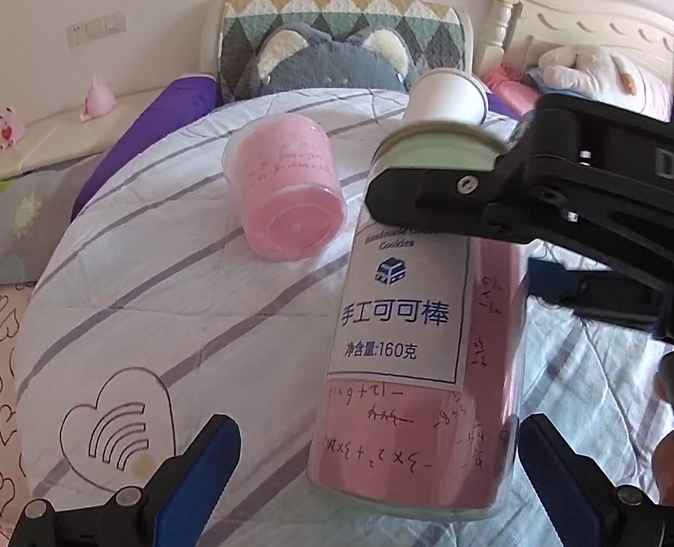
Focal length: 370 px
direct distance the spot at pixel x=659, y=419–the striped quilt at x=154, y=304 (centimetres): 29.0
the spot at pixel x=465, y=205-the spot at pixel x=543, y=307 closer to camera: spot at pixel x=465, y=205
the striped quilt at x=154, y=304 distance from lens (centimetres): 18.2
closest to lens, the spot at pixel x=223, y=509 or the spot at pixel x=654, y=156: spot at pixel x=654, y=156
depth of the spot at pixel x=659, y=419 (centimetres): 14.0
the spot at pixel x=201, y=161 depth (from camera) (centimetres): 28.0
